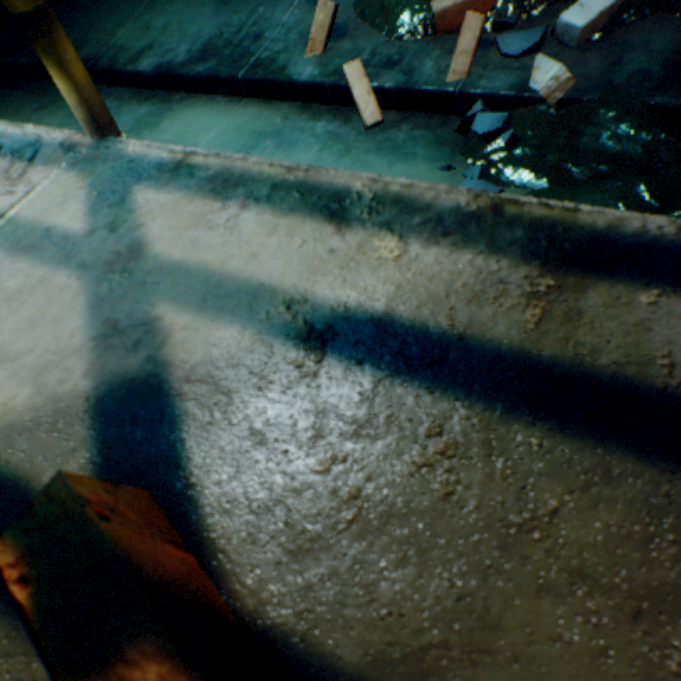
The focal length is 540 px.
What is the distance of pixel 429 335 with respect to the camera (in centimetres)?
60

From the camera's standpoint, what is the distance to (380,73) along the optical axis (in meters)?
2.79

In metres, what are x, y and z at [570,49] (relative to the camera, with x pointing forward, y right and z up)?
(2.53, 1.01, 1.26)

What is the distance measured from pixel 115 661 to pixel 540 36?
290cm

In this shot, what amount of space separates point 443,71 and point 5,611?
2.77 m

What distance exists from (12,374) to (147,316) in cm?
19

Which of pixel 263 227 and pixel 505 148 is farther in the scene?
pixel 505 148

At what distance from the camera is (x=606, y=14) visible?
248 centimetres

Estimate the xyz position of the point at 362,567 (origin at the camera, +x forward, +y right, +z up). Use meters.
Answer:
(0.45, 0.02, -0.20)

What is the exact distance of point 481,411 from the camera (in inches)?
20.7

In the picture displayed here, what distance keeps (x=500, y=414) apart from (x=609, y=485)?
11cm

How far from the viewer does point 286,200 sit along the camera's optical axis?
0.81 meters

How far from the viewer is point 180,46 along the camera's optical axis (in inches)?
138

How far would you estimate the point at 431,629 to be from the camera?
16.1 inches

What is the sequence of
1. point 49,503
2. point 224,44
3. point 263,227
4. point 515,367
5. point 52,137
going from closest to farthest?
point 49,503
point 515,367
point 263,227
point 52,137
point 224,44

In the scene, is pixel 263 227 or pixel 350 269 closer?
pixel 350 269

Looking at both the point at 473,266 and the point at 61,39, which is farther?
the point at 61,39

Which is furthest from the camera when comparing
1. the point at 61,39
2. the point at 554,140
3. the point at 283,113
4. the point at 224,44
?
the point at 224,44

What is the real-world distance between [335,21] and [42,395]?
10.2 feet

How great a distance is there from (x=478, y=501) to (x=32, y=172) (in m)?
1.00

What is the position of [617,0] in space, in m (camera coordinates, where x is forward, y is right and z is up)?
(2.47, 1.17, 1.42)

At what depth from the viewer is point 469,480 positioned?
48 centimetres

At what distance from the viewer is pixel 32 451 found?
60 cm
